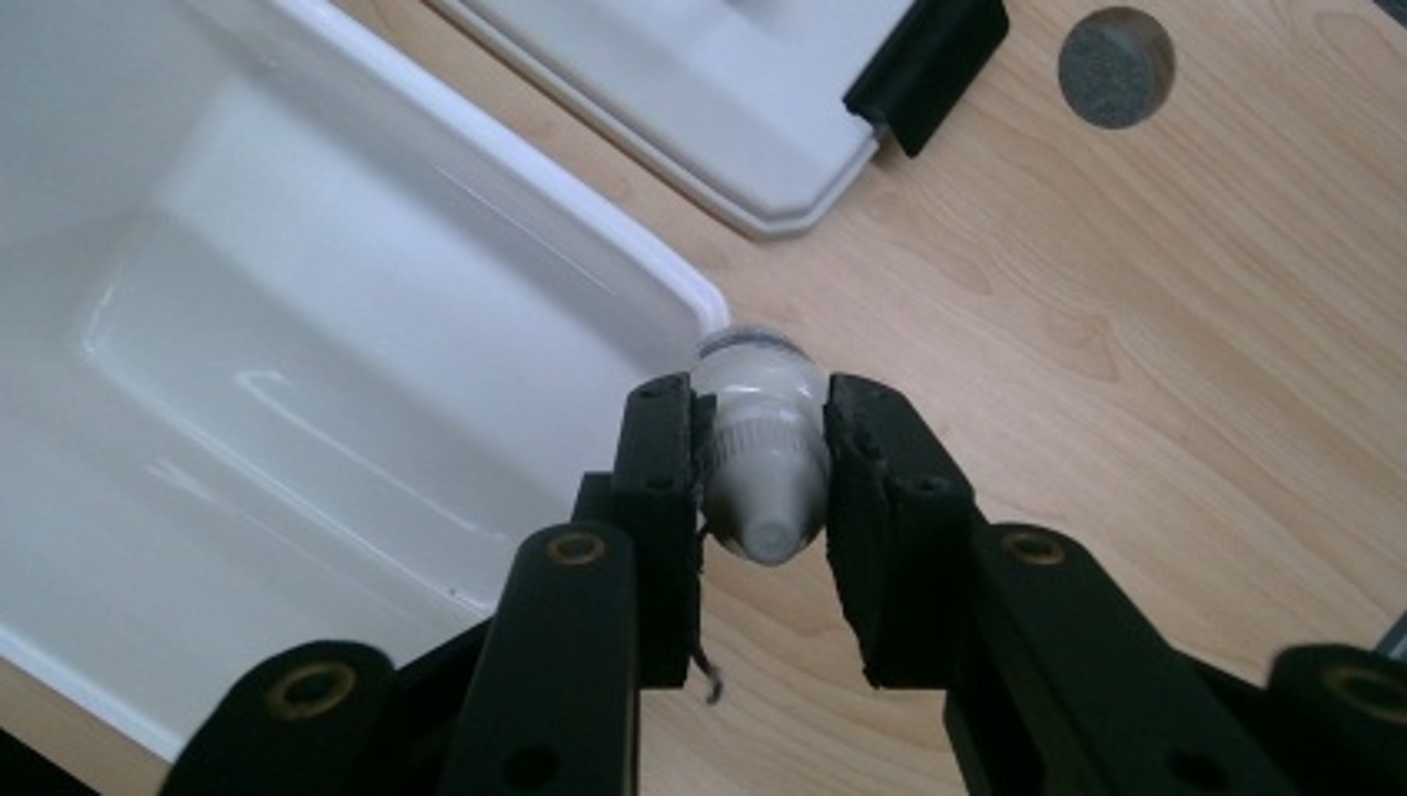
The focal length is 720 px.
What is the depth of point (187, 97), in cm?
28.4
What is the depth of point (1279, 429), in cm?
31.0
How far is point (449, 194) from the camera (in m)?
0.295
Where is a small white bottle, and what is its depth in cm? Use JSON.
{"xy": [758, 449], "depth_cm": 9.4}
